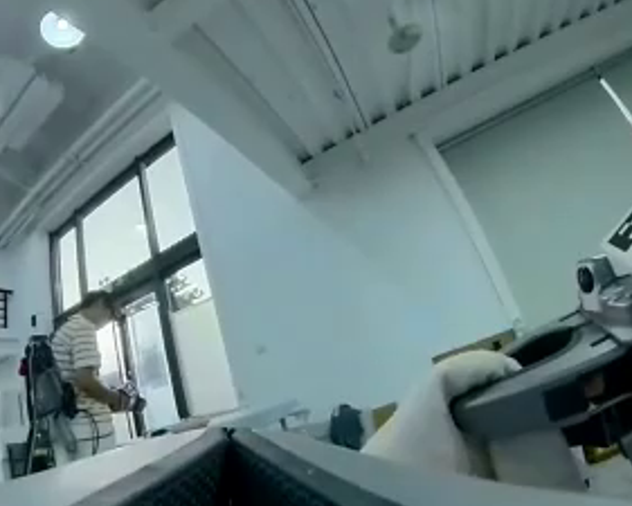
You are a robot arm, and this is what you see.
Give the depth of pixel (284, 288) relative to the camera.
307.6 cm
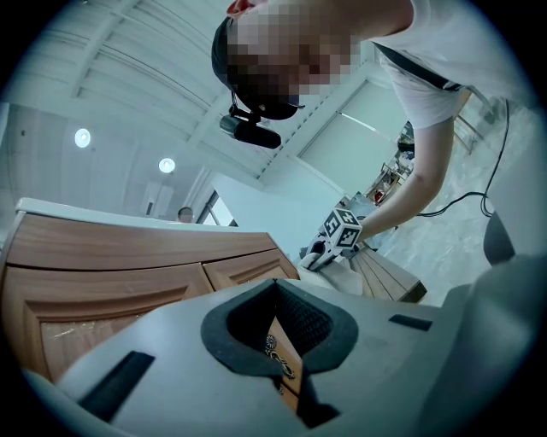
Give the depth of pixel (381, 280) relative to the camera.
73.3 cm
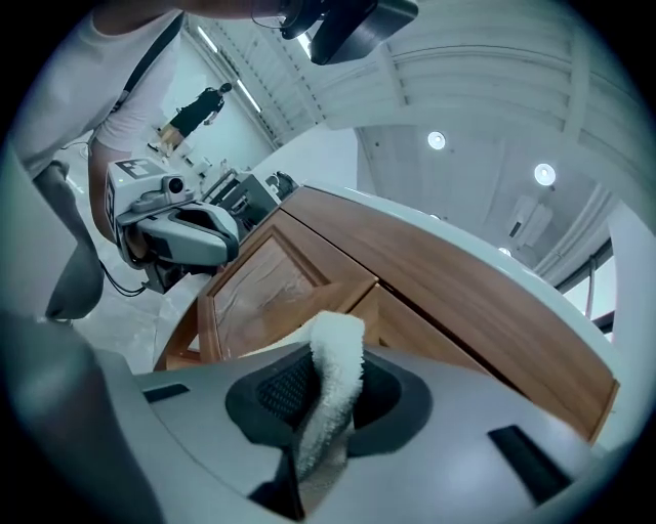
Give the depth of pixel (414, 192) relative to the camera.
586.3 cm
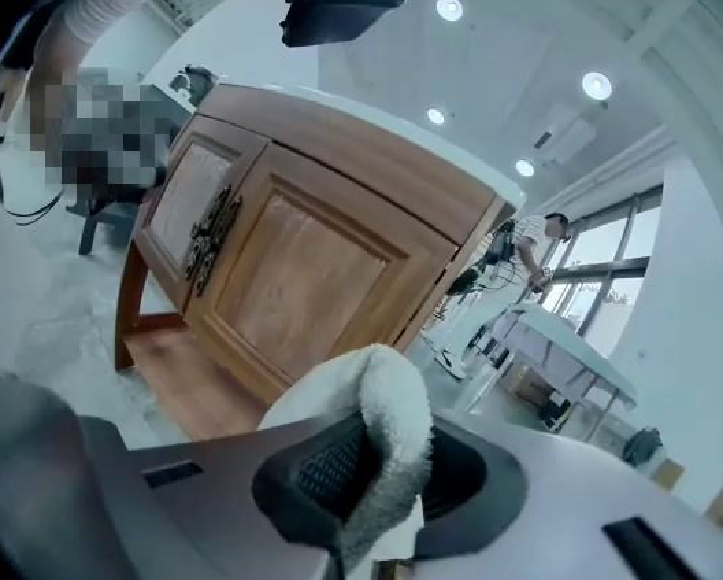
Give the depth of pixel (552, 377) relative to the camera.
114.6 cm
